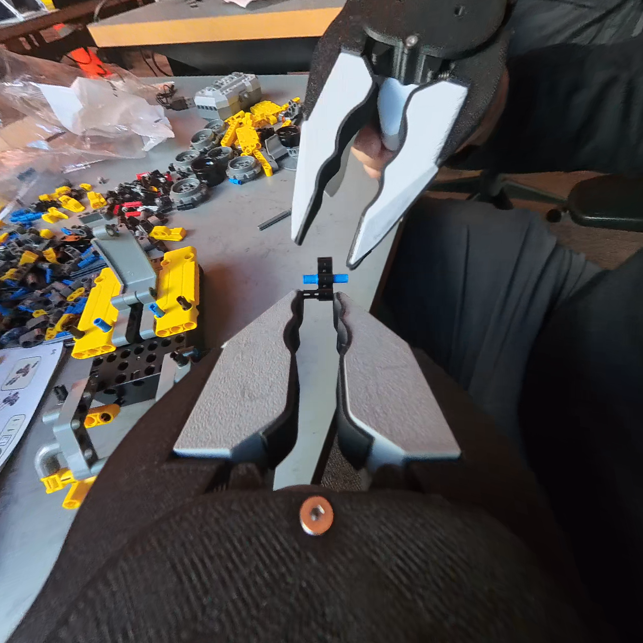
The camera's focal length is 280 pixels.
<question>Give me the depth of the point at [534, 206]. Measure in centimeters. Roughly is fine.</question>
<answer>About 121 centimeters</answer>
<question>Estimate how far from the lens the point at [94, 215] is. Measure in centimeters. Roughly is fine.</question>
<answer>About 29 centimeters</answer>
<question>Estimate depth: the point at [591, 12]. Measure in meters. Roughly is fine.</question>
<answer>About 0.57 meters</answer>
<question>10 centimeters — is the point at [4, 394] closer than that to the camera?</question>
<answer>No</answer>
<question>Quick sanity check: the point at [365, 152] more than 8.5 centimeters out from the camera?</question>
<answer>Yes</answer>
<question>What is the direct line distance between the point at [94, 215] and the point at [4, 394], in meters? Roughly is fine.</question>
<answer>About 0.20 meters</answer>
